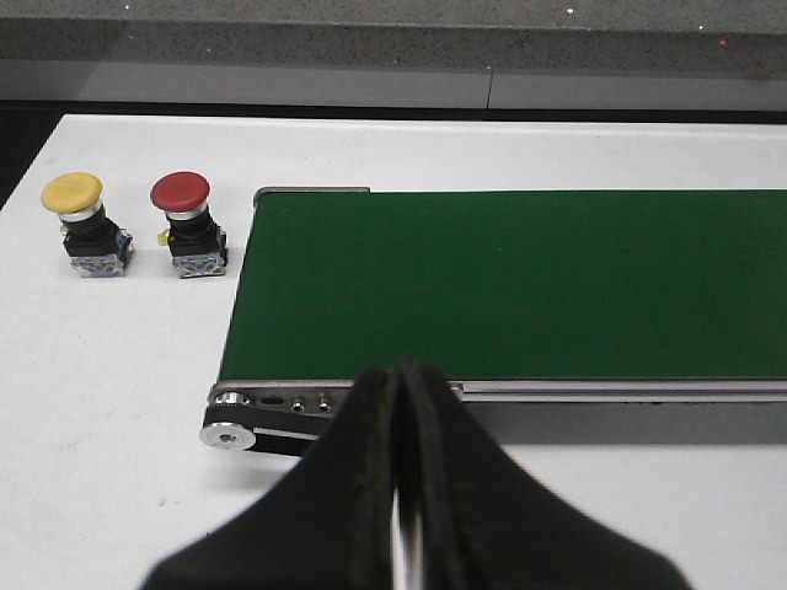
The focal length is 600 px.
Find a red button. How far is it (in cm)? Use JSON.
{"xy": [181, 191], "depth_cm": 40.8}
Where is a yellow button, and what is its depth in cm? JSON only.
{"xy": [71, 193], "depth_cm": 40.5}
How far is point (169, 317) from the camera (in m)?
0.430
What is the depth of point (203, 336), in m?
0.420
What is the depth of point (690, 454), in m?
0.365
